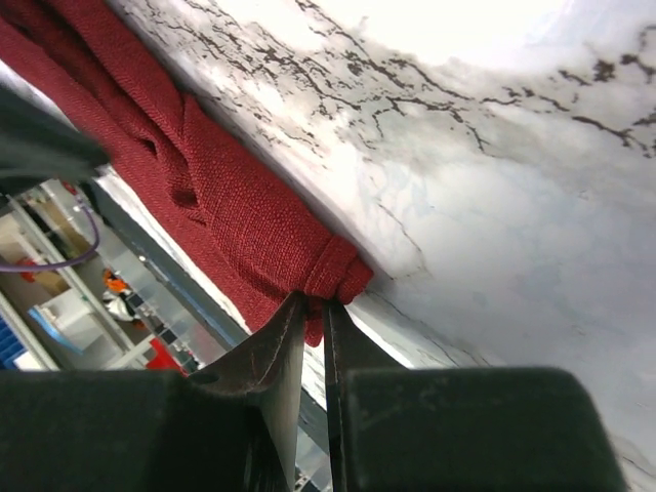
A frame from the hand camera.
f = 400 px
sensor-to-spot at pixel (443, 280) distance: 10.5 cm
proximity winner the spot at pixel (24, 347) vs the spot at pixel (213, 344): The spot at pixel (213, 344)
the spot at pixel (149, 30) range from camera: 13.2 cm
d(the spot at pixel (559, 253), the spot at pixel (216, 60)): 10.3 cm
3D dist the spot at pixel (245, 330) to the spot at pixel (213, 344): 20.9 cm
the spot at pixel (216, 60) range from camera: 11.6 cm
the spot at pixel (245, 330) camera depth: 33.6 cm
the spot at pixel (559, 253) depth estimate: 7.6 cm
